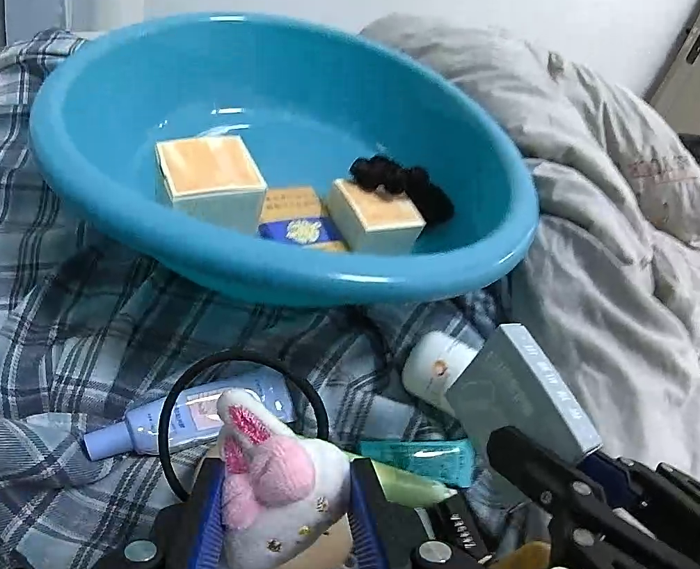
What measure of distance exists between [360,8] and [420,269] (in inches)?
53.56

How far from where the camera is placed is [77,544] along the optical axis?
0.13 metres

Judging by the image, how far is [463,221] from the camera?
0.31m

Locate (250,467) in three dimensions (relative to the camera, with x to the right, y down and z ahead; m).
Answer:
(-0.024, 0.045, 0.096)

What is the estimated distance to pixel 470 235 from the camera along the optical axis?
29.0 cm

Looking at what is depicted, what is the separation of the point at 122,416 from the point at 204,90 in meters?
0.30

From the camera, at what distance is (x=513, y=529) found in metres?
0.19

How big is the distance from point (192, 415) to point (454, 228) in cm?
22.8

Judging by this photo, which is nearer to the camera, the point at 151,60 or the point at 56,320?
the point at 56,320

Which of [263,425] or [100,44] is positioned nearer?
[263,425]

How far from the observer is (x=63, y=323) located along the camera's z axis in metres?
0.20

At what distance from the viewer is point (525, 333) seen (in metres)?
0.17

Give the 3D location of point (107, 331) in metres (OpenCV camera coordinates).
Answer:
(-0.133, 0.023, 0.209)

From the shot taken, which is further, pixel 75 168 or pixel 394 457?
pixel 394 457

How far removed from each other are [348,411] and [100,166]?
8.80 inches

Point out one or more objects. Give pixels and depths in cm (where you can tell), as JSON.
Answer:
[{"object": "black scrunchie", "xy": [402, 186], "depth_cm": 29.9}, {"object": "plush bunny hair tie", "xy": [280, 503]}]

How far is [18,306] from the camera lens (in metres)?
0.19

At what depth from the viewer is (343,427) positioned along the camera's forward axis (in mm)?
223
